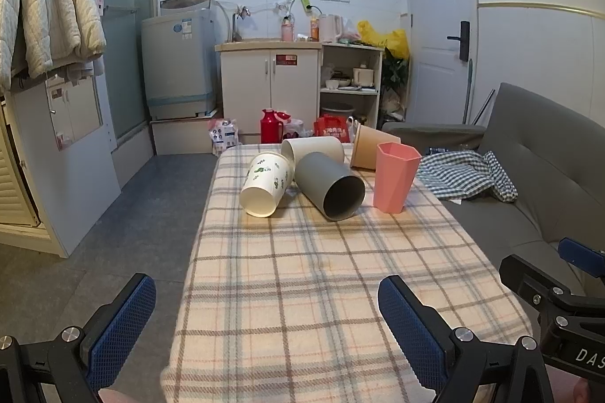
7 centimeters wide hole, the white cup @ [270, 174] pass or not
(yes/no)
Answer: yes
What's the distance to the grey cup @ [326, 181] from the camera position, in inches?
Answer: about 13.9 inches
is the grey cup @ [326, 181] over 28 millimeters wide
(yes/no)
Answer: yes
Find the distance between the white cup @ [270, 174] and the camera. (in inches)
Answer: about 14.9 inches
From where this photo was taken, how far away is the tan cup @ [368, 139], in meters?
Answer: about 0.473 meters
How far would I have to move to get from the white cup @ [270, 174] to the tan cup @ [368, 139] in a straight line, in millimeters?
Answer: about 222 millimeters
